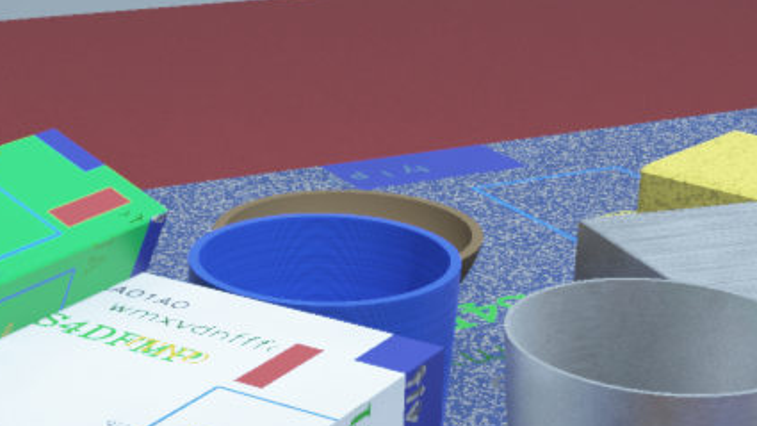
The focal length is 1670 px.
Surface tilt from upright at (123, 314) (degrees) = 90 deg
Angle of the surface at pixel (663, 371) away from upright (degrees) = 6 deg
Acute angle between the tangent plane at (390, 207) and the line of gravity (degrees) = 18 deg
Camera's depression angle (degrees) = 18 deg
